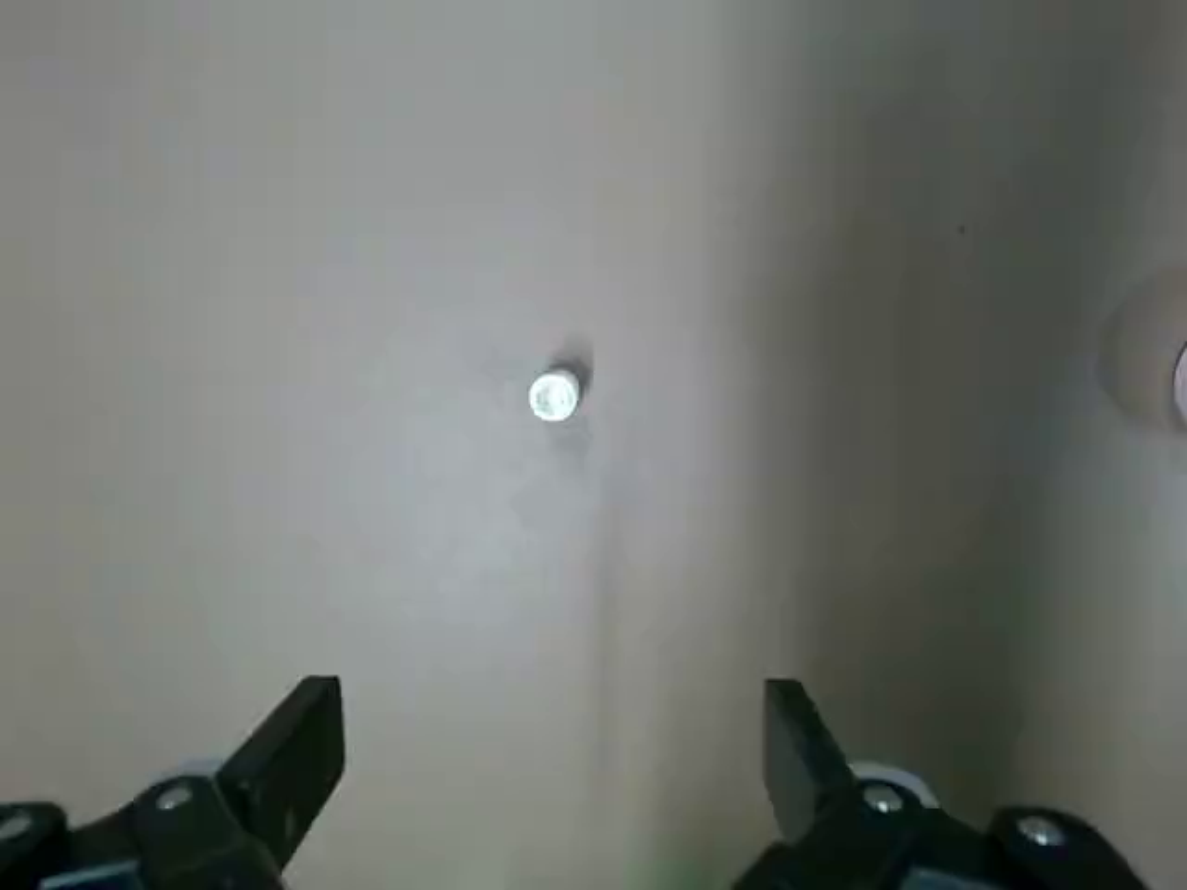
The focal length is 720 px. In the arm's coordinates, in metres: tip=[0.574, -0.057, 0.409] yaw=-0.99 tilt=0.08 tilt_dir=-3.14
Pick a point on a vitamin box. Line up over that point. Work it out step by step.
Vitamin box: pixel (551, 395)
Spot straight below the gripper: (617, 419)
Offset right in the picture ~ -0.045 m
Offset up in the picture ~ 0.024 m
Picture right, in the arm's axes = (cos(yaw), sin(yaw)) = (cos(-0.99), sin(-0.99)) = (0.549, -0.836)
Picture up, in the arm's axes = (-sin(yaw), cos(yaw)) = (0.836, 0.549)
Move = offset right * picture right + offset up * picture up = -0.045 * (0.549, -0.836) + 0.024 * (0.836, 0.549) = (-0.005, 0.051) m
Goal = tip + move = (0.574, -0.057) + (-0.005, 0.051) = (0.569, -0.006) m
Distance to move = sqrt((-0.005)**2 + 0.051**2) = 0.051 m
Lined up already (within 0.02 m)? 0.051 >= 0.02, so no
